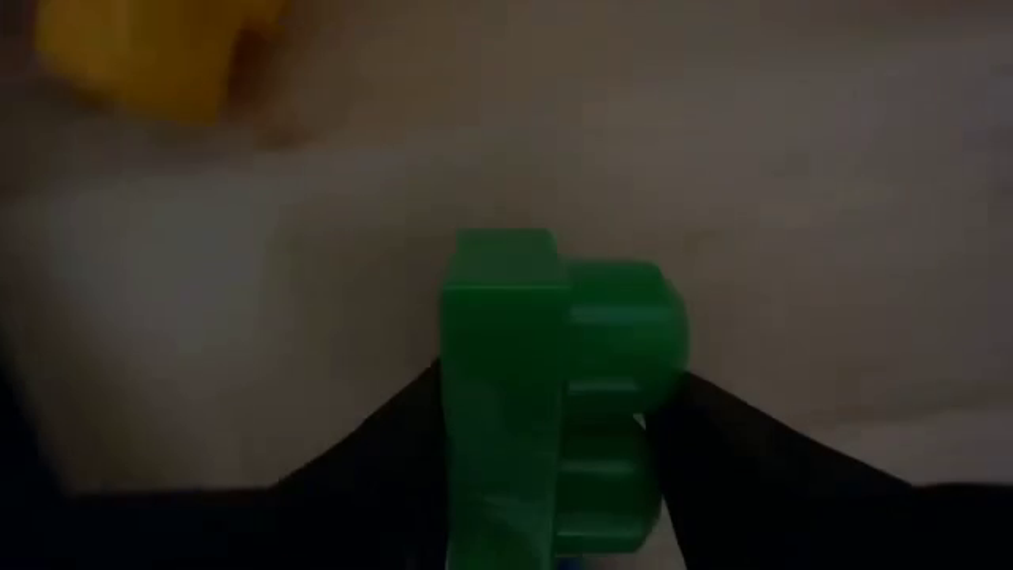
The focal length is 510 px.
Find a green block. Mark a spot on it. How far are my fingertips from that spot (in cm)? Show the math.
Where the fingertips would meet: pixel (557, 379), depth ≈ 11.0 cm
Green block: pixel (564, 334), depth ≈ 7.5 cm
Forward = object depth − fingertip depth = 7.5 − 11.0 = -3.5 cm
Right of the fingertips ≈ -0.2 cm
Down from the fingertips ≈ -1.2 cm
Total distance = √(forward² + right² + down²) = √((-3.5)² + (-0.2)² + (-1.2)²) = 3.7 cm
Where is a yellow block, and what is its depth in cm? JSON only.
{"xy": [143, 49], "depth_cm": 8.2}
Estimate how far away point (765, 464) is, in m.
0.062
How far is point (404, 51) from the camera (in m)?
0.107
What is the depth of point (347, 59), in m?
0.107
